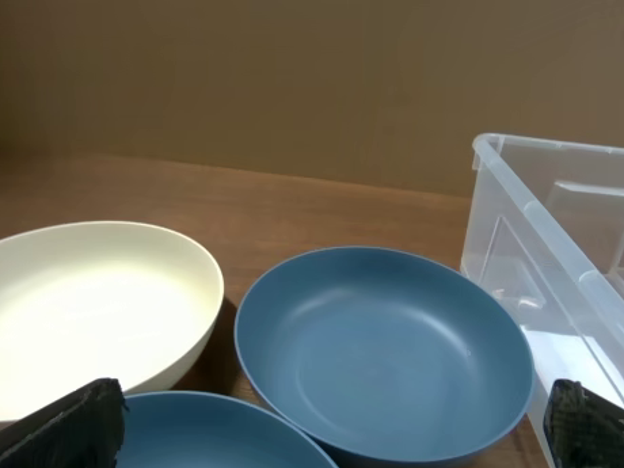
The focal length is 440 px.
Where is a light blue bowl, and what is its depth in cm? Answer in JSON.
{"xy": [383, 352], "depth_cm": 34.2}
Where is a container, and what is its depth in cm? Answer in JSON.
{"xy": [617, 248], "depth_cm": 46.0}
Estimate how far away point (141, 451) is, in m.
0.234
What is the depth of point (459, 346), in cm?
34.6
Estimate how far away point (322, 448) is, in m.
0.227
